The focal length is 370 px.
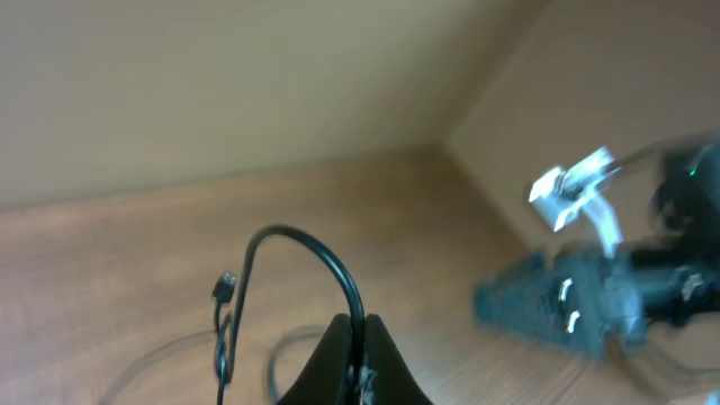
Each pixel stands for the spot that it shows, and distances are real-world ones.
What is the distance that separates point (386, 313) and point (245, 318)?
0.250 meters

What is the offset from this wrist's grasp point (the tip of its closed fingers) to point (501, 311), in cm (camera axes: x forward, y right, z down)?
(16.9, 10.3, 4.5)

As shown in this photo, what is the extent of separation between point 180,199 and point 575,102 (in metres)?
0.839

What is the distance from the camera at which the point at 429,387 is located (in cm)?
60.8

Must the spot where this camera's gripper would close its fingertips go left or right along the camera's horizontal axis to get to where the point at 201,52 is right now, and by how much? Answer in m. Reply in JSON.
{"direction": "left", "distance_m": 0.219}

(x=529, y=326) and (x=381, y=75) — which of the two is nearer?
(x=529, y=326)

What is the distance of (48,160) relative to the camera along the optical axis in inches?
19.96

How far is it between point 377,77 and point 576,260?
1.853 feet

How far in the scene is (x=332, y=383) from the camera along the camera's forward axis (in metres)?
0.061

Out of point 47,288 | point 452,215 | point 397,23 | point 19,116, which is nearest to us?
point 19,116

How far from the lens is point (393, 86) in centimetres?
75.8

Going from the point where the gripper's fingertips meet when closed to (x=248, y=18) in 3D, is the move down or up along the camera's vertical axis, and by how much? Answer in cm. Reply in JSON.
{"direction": "up", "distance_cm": 28.8}

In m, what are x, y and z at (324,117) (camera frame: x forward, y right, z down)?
(0.729, -0.072, -0.171)

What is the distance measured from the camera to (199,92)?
1.795ft

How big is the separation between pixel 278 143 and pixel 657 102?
72.7 centimetres

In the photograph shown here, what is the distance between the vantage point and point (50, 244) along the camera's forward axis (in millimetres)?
540

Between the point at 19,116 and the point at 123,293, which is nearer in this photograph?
the point at 19,116

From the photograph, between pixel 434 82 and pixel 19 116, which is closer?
pixel 19 116

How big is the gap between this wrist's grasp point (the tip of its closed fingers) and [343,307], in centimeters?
57.5

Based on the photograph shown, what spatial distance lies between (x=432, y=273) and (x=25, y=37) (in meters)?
0.723

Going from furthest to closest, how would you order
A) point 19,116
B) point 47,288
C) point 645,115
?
point 645,115
point 47,288
point 19,116

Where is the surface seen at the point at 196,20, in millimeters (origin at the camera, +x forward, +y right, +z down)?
(467, -212, -236)

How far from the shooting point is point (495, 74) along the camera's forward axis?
3.012ft

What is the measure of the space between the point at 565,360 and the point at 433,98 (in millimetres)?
640

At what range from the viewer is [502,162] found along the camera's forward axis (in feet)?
3.130

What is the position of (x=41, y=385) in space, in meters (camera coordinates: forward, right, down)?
(0.435, -0.385, 0.219)

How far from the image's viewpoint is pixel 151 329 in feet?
1.694
